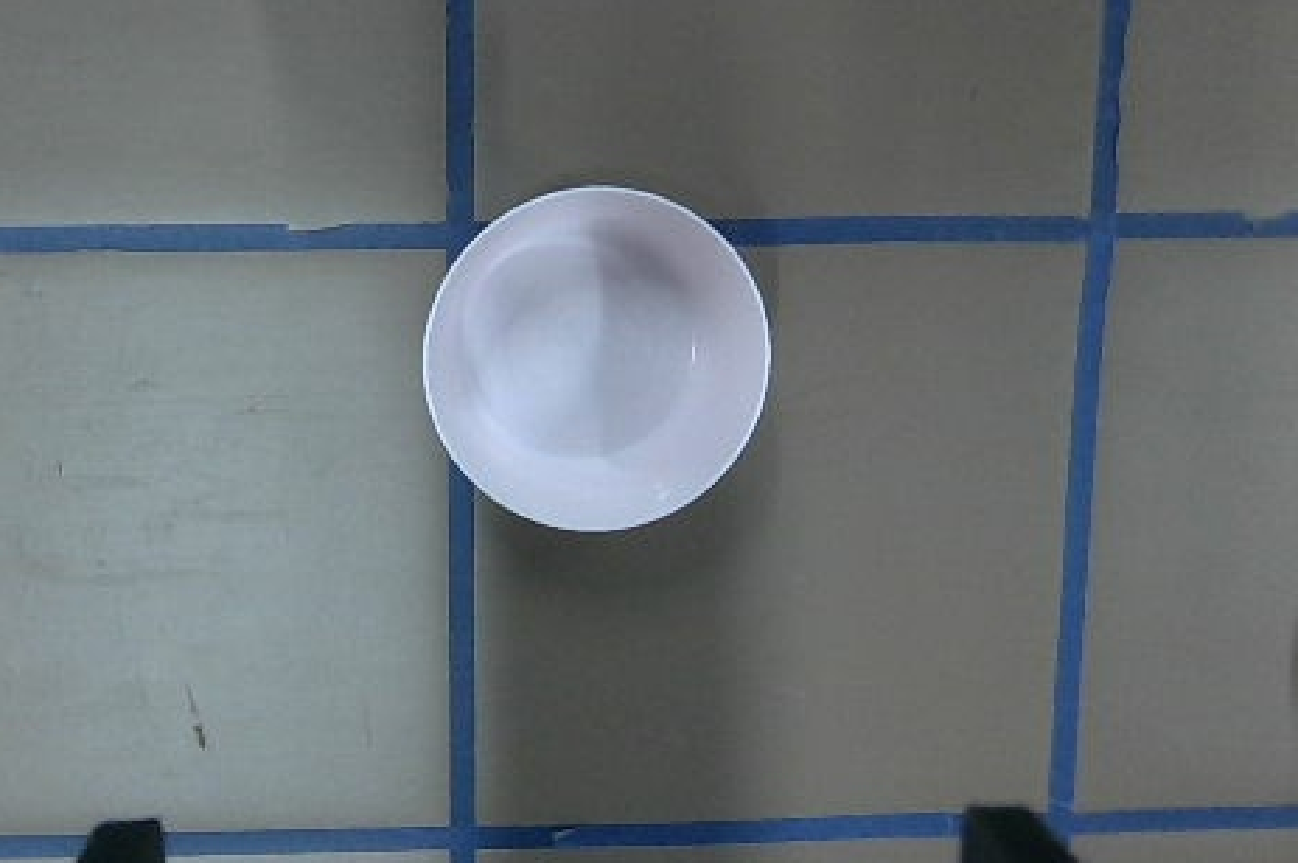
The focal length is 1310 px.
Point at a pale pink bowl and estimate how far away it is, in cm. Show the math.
Pixel: (598, 357)
Edge pixels: (555, 528), (639, 191)
Apparent size = √((639 - 555)² + (528 - 191)²) = 347 px
Real size ≈ 12.0 cm
Depth = focal length × real size / apparent size = 1310 × 12.0 / 347 = 45.3 cm
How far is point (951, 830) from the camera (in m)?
0.521
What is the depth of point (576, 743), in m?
0.512
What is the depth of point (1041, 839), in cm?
12.5
